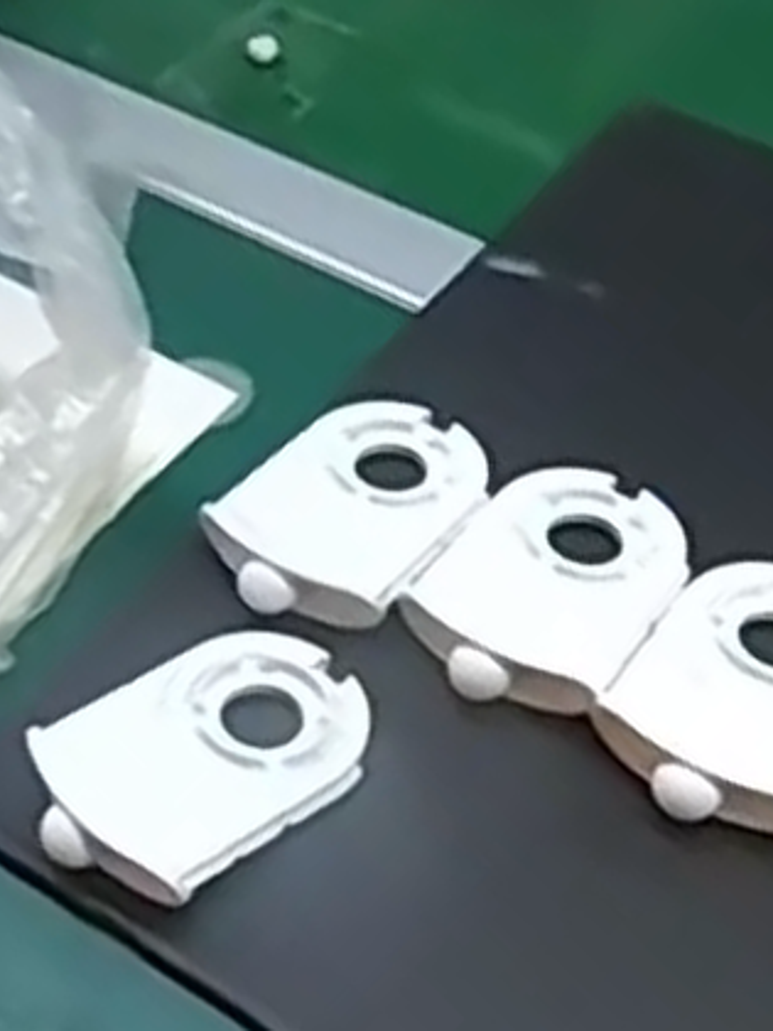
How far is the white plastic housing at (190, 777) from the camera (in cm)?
46.7
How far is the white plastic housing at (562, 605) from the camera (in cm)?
50.3
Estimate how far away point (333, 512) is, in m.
0.52
